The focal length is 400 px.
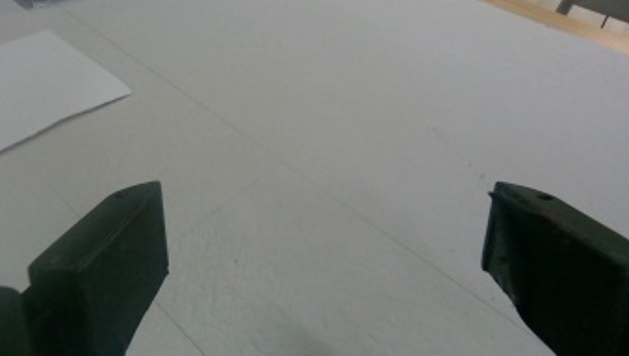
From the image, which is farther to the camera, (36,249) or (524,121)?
(524,121)

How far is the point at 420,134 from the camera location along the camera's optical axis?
24.3cm

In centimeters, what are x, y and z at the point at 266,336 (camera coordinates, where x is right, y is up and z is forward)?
(-1.8, -5.9, 14.9)

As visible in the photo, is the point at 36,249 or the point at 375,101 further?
the point at 375,101

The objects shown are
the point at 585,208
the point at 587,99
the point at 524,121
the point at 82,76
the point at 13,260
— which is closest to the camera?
the point at 13,260

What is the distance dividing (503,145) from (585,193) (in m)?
0.048

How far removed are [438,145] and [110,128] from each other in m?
0.184

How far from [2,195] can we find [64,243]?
0.145m

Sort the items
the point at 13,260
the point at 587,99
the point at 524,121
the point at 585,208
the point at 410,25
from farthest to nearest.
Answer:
the point at 410,25 > the point at 587,99 > the point at 524,121 > the point at 585,208 > the point at 13,260

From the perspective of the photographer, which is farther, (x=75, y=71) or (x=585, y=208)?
(x=75, y=71)

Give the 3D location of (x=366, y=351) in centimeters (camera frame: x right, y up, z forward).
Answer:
(1.9, -6.5, 15.1)

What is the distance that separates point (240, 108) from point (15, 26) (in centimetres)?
18.1

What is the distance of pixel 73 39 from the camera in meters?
0.266

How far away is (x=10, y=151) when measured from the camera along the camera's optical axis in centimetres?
19.0

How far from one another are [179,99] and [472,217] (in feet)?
0.574

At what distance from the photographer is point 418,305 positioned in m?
0.167

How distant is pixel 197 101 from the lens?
0.776 ft

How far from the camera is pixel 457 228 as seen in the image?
0.650 feet

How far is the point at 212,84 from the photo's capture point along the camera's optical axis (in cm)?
25.0

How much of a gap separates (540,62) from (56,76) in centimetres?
34.2

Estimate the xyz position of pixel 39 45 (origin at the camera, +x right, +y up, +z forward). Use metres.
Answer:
(-0.183, 0.089, 0.257)

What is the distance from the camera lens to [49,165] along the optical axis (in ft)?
0.616

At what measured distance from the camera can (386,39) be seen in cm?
31.7
